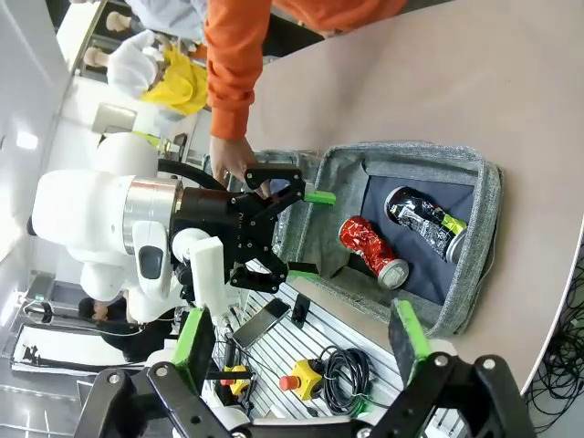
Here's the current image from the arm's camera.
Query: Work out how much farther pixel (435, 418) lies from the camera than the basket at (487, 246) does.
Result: roughly 6.6in
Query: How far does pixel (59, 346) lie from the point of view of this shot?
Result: roughly 117.8in
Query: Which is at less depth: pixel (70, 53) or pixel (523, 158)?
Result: pixel (523, 158)
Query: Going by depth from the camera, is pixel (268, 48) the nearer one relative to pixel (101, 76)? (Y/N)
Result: Y
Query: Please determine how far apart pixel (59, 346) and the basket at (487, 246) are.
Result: roughly 165.3in
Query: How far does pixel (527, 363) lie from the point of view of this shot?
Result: roughly 11.2in
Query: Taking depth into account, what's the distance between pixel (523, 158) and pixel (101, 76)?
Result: roughly 242.9in
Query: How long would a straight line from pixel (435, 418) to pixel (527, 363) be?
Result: roughly 11.4in
